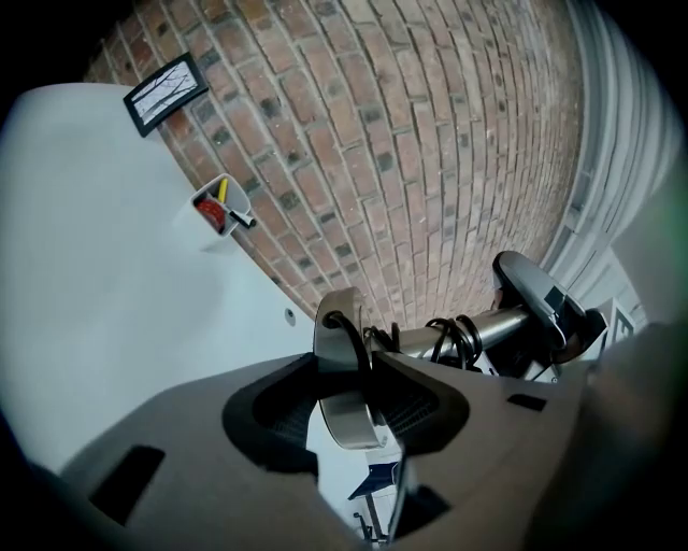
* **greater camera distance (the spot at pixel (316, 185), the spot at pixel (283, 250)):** the spot at pixel (283, 250)
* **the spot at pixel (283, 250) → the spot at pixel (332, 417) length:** 40.4 centimeters
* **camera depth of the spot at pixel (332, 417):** 8.6 centimeters
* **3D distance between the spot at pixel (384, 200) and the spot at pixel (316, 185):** 17.1 centimeters
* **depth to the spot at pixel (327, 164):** 30.4 centimeters
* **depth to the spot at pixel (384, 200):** 38.3 centimeters
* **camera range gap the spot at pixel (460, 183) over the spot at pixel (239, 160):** 11.7 centimeters
